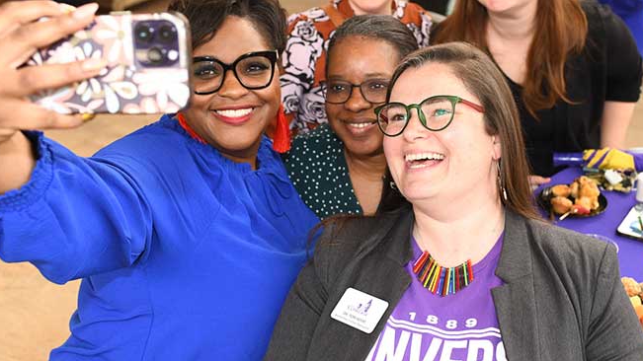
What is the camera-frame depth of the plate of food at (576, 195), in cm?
243.9
